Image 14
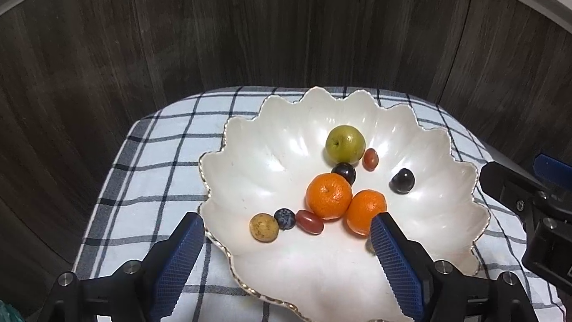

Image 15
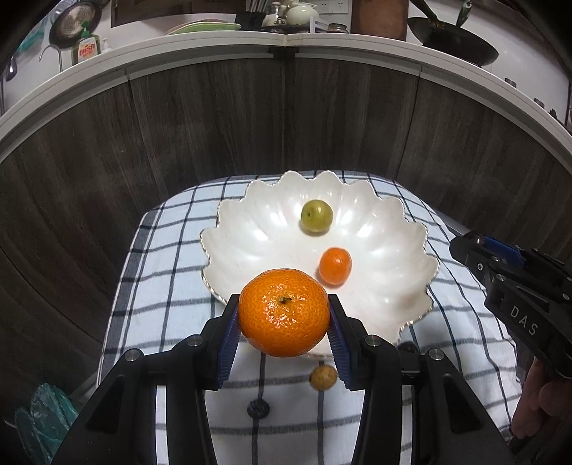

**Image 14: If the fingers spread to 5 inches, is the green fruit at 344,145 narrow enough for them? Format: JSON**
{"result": true}

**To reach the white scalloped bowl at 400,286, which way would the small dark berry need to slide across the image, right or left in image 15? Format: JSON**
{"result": "right"}

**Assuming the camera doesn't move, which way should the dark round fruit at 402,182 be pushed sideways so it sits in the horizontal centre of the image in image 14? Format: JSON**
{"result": "left"}

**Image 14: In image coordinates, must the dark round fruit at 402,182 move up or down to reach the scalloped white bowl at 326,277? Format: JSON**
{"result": "down"}

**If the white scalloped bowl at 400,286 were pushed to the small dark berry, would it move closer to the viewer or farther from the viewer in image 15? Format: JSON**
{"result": "closer"}

